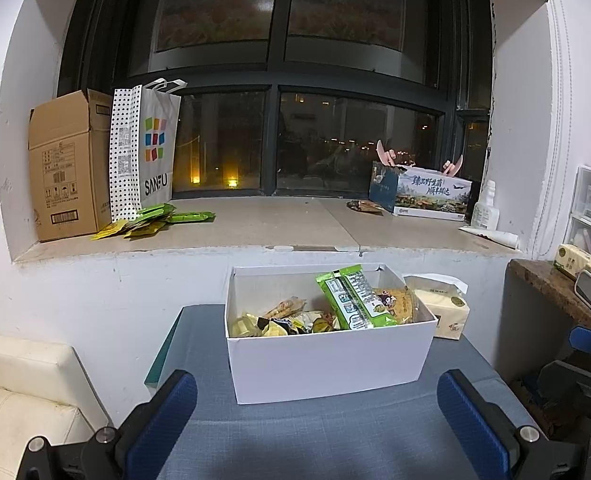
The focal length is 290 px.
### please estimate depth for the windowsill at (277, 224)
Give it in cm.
Roughly 74.0 cm from the viewpoint.

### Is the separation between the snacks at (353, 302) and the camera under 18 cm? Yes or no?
no

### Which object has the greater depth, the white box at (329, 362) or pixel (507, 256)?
Pixel (507, 256) lies farther out.

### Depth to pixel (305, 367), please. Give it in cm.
It's 34.6 cm away.

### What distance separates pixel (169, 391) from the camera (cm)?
Roughly 8.8 cm from the viewpoint.

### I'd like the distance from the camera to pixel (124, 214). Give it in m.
Close to 0.760 m.

